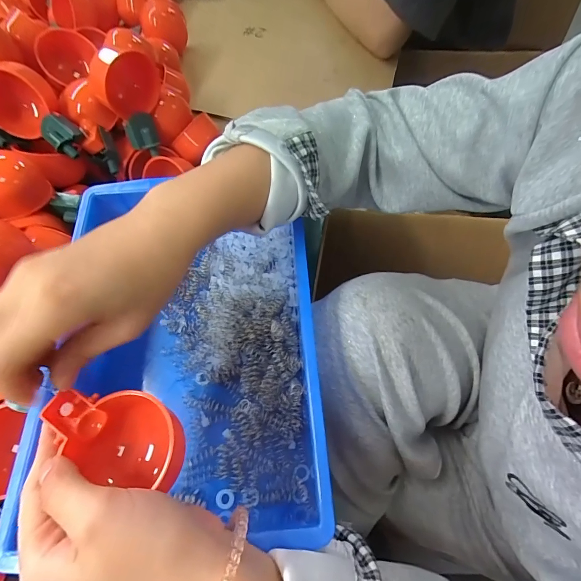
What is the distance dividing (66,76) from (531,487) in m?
0.592

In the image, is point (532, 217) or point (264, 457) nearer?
point (532, 217)

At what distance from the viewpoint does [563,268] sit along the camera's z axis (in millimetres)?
204

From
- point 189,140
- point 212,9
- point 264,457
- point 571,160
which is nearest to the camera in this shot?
point 571,160

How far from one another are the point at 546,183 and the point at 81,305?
0.271 metres

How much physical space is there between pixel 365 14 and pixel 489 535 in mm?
713

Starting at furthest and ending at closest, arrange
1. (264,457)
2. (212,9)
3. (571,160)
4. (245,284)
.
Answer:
1. (212,9)
2. (245,284)
3. (264,457)
4. (571,160)

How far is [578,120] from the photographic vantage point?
191 mm

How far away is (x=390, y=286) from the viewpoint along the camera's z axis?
295 millimetres

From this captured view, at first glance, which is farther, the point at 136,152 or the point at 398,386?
the point at 136,152

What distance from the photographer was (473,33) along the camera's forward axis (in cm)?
63.1

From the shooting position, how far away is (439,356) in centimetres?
29.3

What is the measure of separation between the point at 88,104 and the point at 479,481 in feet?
1.964

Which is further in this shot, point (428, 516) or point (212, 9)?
point (212, 9)

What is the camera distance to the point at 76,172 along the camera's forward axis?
1.144ft

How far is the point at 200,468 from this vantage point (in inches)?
11.15

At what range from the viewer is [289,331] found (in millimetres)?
316

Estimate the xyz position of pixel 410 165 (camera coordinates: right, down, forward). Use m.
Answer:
(0.096, -0.100, 0.266)

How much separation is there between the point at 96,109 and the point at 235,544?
406 millimetres

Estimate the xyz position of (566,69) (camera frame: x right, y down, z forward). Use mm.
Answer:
(164, -131, 197)

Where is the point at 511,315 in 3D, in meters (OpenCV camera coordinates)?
(0.178, 0.021, 0.270)

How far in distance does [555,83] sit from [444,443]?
399mm

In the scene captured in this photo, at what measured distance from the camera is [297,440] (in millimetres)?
289
